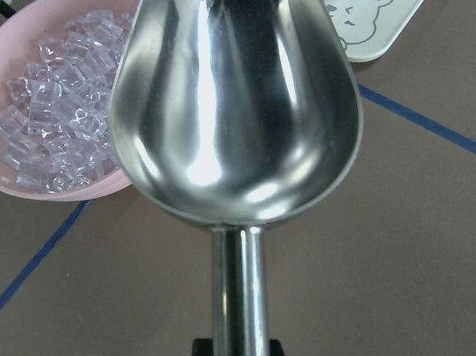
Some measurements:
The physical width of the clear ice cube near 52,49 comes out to 26 mm.
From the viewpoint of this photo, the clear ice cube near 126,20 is 368 mm away.
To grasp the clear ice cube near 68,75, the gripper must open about 22 mm.
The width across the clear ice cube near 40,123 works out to 22 mm.
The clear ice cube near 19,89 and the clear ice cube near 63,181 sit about 119 mm from each other.
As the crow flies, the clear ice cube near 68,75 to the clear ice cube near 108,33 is 53 mm.
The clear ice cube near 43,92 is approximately 28 mm in width.
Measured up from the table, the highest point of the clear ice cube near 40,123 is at 64 mm.
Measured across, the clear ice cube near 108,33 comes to 24 mm.
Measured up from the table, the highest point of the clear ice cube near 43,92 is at 66 mm.
